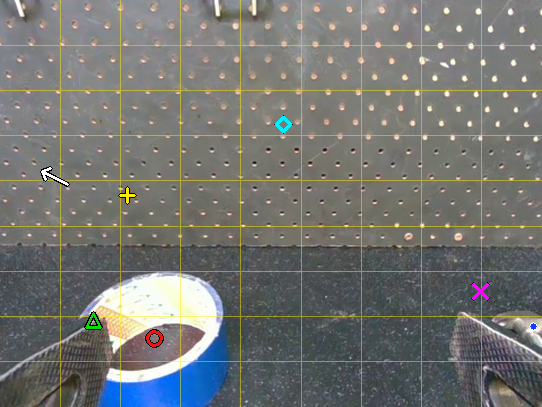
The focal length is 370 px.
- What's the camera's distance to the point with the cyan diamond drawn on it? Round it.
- Seen from the camera, the point with the cyan diamond drawn on it lies at a depth of 33 cm.
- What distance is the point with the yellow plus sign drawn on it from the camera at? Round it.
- Measured from the camera, the point with the yellow plus sign drawn on it is 36 cm away.
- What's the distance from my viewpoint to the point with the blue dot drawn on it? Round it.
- The point with the blue dot drawn on it has a depth from the camera of 27 cm.
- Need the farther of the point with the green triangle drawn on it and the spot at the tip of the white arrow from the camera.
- Of the point with the green triangle drawn on it and the spot at the tip of the white arrow, the one farther from the camera is the spot at the tip of the white arrow.
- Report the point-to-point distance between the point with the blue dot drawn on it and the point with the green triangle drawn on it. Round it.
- As the crow flies, the point with the blue dot drawn on it to the point with the green triangle drawn on it is 31 cm.
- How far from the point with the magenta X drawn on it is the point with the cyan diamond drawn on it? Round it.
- The point with the cyan diamond drawn on it and the point with the magenta X drawn on it are 23 cm apart.
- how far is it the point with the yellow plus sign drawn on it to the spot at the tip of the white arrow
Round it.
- The estimated distance from the spot at the tip of the white arrow to the point with the yellow plus sign drawn on it is 8 cm.
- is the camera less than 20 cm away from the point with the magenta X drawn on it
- nope
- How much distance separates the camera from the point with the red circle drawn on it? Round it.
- The point with the red circle drawn on it is at a depth of 28 cm.
